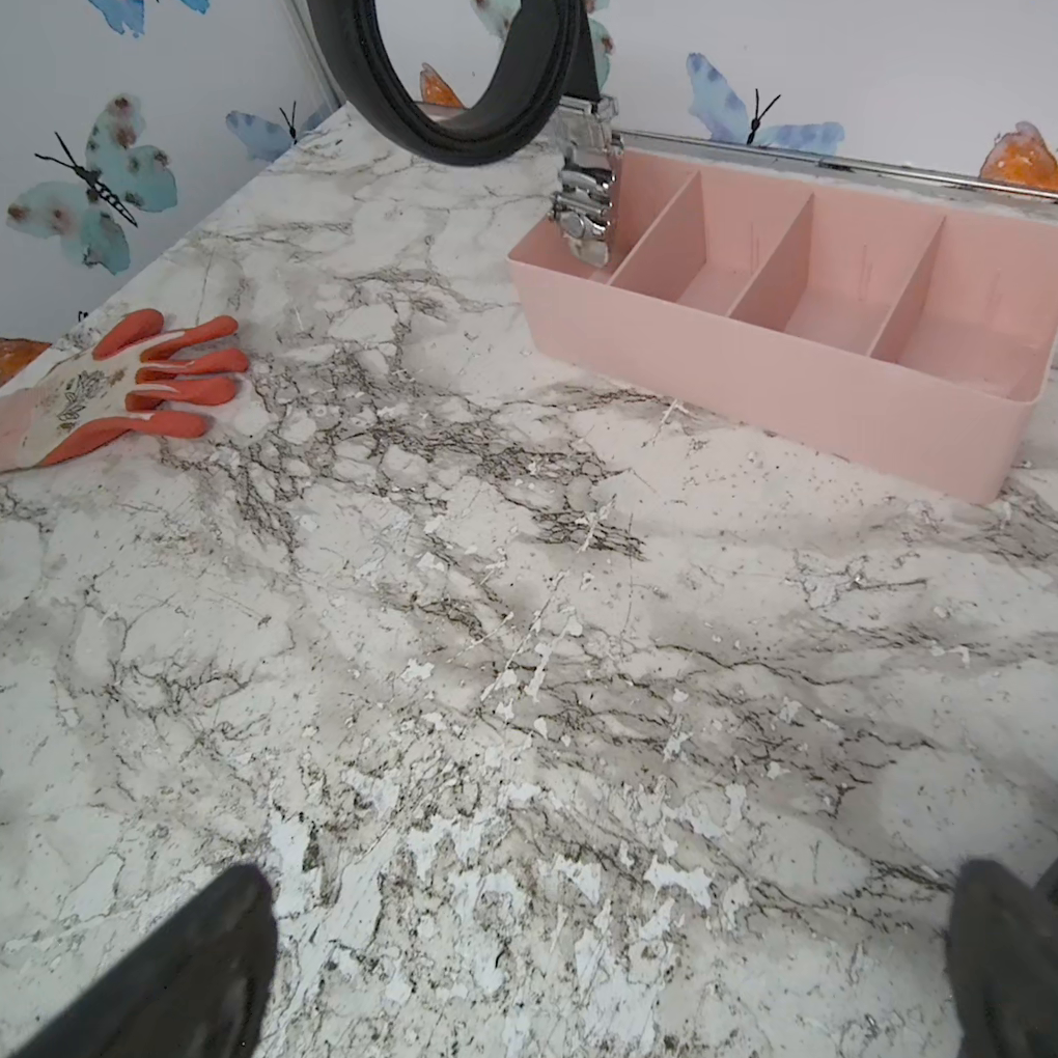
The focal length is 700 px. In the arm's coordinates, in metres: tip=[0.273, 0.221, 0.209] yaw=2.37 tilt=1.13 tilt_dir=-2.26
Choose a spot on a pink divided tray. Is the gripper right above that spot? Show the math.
Pink divided tray: pixel (853, 318)
Where the gripper would land: (686, 1018)
Offset right in the picture ≈ 0.127 m
Offset up in the picture ≈ 0.327 m
Picture right, in the arm's axes = (cos(yaw), sin(yaw)) = (cos(2.37), sin(2.37)) = (-0.717, 0.697)
Picture up, in the arm's axes = (-sin(yaw), cos(yaw)) = (-0.697, -0.717)
Move = offset right · picture right + offset up · picture up = 0.127 · (-0.717, 0.697) + 0.327 · (-0.697, -0.717) = (-0.319, -0.146) m
Goal = tip + move = (0.273, 0.221) + (-0.319, -0.146) = (-0.046, 0.075) m
Distance to move = √((-0.319)² + (-0.146)²) = 0.351 m
Lined up (within 0.02 m)? 0.351 ≥ 0.02, so no
